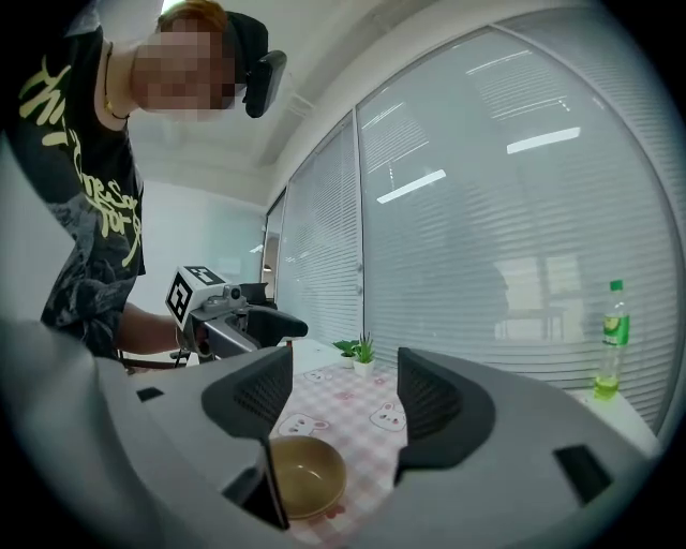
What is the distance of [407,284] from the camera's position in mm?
538

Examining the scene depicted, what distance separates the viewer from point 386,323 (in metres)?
0.582

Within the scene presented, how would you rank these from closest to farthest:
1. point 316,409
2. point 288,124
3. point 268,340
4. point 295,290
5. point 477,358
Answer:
point 268,340
point 316,409
point 477,358
point 295,290
point 288,124

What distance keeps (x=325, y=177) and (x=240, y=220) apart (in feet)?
5.698

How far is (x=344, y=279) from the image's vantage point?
0.773 meters

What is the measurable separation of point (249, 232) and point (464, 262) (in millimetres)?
2562

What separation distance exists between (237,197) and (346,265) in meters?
2.355

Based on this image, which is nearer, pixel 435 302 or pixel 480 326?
pixel 480 326

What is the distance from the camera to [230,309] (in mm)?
202

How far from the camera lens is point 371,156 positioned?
734 mm

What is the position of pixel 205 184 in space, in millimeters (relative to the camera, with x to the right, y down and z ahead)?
(-2048, -1262, 1760)

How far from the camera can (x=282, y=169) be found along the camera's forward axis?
200.0cm

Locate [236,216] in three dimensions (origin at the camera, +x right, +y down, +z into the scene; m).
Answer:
(-1.598, -0.809, 2.050)

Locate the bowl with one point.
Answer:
(310, 476)

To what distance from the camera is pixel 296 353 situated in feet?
2.119

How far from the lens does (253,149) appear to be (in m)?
2.087

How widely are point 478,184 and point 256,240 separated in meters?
2.556

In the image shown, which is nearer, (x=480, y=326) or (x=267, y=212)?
(x=480, y=326)
